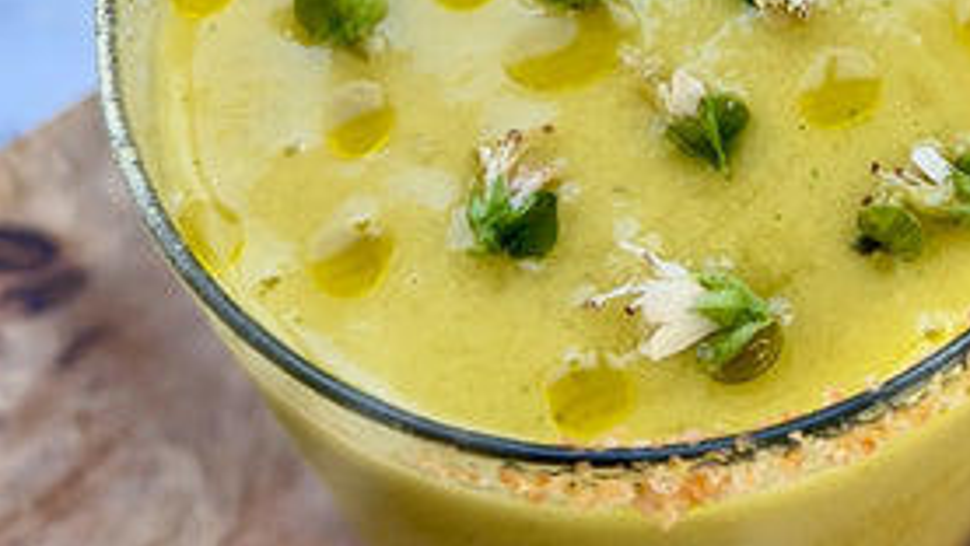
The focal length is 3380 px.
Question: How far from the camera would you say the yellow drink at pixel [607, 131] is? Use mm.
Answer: 281 millimeters

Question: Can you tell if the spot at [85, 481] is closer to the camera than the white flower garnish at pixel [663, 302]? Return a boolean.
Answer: False

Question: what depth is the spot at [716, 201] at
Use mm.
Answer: 277 millimeters

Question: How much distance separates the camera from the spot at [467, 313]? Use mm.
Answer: 273 millimeters

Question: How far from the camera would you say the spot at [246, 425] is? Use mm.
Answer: 327 millimeters

